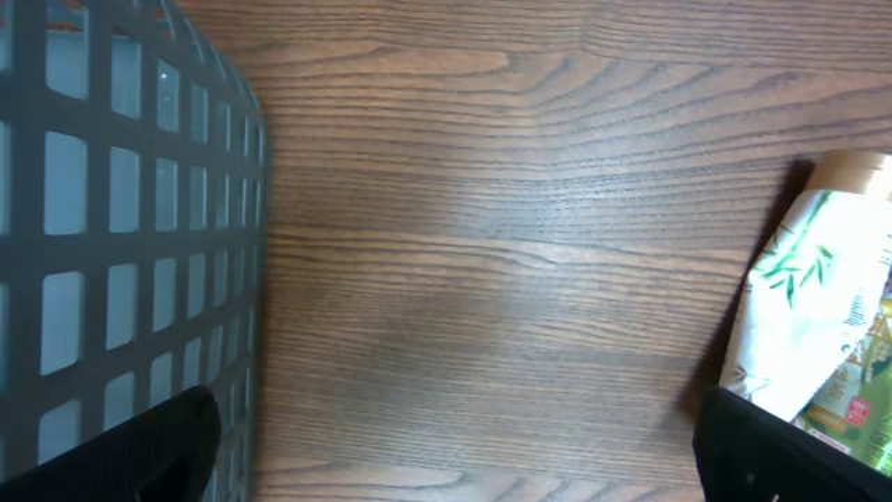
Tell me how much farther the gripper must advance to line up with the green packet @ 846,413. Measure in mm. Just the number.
126

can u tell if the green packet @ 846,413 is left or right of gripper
right

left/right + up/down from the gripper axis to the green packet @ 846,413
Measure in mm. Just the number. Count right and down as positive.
(236, 130)

